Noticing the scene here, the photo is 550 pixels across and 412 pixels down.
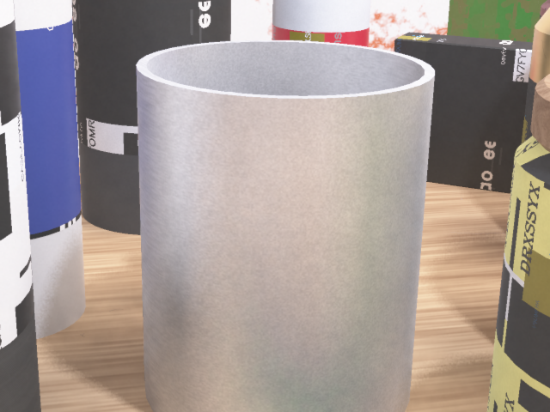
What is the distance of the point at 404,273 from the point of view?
0.291 metres

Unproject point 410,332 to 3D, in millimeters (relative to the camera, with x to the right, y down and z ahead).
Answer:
(43, 40, 306)

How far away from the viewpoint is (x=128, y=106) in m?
0.442

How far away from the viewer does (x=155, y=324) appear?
0.300 meters

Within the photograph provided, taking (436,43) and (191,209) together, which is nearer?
(191,209)

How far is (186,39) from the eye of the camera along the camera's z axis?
0.437 metres

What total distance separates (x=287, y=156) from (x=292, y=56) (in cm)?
8.9

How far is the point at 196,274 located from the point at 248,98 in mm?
56

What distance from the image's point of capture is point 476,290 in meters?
0.410

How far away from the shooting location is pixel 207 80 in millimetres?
332

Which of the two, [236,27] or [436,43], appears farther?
[236,27]

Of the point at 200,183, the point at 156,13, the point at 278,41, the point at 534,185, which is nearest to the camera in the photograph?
the point at 534,185

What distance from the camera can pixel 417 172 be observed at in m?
0.284

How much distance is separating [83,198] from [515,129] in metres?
0.233

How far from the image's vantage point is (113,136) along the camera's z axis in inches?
17.70

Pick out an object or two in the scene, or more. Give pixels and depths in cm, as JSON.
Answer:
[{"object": "mug", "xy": [281, 225], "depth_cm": 26.5}]

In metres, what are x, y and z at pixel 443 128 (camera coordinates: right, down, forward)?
(0.095, -0.044, 0.538)

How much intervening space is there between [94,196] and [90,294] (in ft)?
0.271
